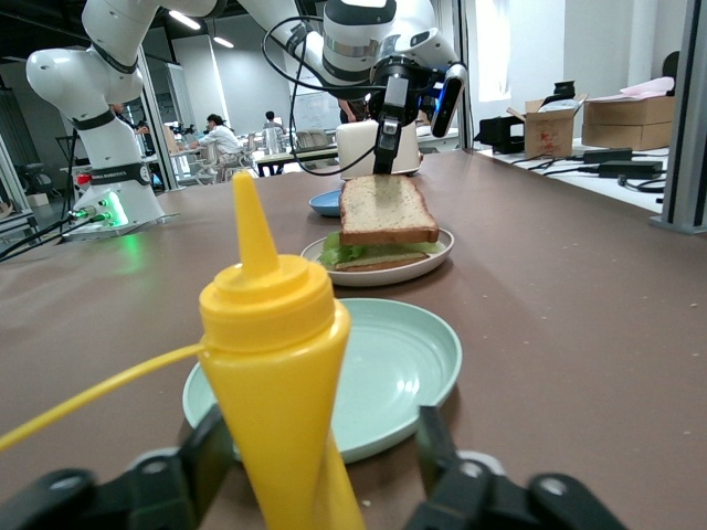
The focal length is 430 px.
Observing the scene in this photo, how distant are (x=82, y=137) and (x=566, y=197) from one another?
1.038m

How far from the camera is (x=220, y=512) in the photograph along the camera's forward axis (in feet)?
0.741

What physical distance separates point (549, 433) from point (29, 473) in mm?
328

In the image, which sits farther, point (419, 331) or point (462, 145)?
point (462, 145)

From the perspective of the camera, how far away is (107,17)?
860mm

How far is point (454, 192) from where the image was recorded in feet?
3.074

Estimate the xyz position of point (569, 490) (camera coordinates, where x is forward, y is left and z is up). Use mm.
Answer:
(99, -50, -53)

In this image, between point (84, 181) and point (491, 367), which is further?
point (84, 181)

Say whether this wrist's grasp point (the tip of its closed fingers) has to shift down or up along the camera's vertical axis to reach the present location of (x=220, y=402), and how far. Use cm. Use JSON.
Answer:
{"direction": "up", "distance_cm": 2.2}

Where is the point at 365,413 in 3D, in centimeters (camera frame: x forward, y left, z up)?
(27.8, -0.6, -9.5)

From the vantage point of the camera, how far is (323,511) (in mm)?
129

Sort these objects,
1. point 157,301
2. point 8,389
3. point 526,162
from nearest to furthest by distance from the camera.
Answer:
point 8,389 → point 157,301 → point 526,162

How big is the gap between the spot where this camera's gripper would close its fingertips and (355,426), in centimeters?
11.0

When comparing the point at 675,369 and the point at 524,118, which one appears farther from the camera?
the point at 524,118

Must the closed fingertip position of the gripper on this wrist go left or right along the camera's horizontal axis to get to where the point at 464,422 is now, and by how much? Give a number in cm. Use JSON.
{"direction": "right", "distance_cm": 7.9}

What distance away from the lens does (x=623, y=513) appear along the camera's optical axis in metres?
0.197

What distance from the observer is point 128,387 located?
0.357m

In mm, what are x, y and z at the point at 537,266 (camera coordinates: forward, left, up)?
(489, -208, 0)

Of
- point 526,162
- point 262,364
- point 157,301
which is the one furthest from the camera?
point 526,162

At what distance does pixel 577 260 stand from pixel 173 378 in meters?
0.442

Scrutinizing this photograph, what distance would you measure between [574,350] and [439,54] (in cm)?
39.6

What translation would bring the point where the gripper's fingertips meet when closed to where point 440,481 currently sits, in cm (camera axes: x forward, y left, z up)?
(-5.4, -3.2, 0.4)

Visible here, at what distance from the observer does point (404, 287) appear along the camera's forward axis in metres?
0.481

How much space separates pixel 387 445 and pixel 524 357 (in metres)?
0.148

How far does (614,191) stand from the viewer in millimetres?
788

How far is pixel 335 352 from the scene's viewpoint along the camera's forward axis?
11.7 centimetres

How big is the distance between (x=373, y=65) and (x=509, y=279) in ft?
1.116
